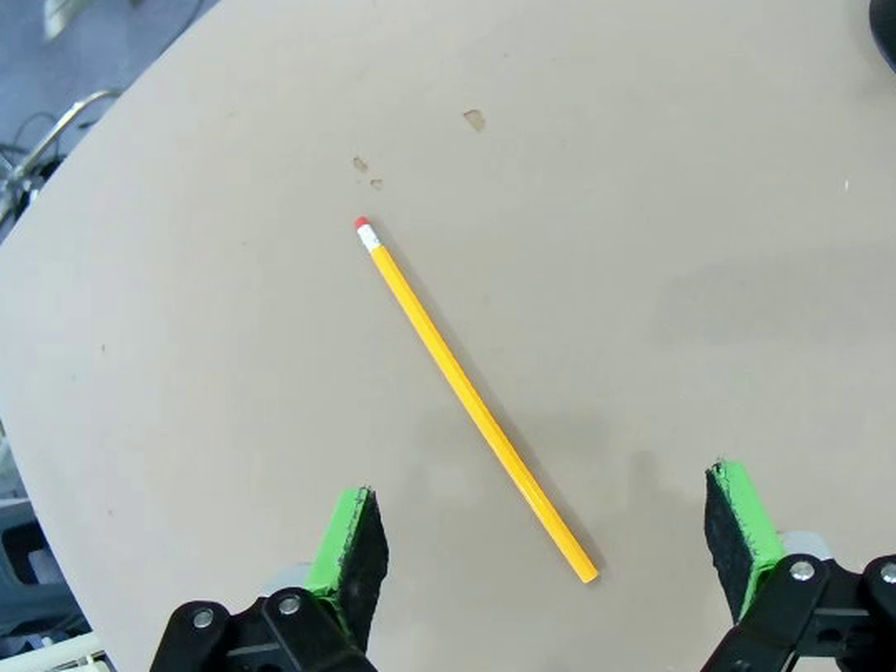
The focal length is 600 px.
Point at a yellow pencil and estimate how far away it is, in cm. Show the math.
Pixel: (477, 401)
Endpoints: (357, 222), (591, 581)
Apparent size = √((591 - 357)² + (581 - 222)²) = 429 px
True size ≈ 18.5 cm
Distance = focal length · true size / apparent size = 600 · 18.5 / 429 = 25.9 cm
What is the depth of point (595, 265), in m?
0.249
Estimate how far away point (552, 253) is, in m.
0.252
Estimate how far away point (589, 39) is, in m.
0.260
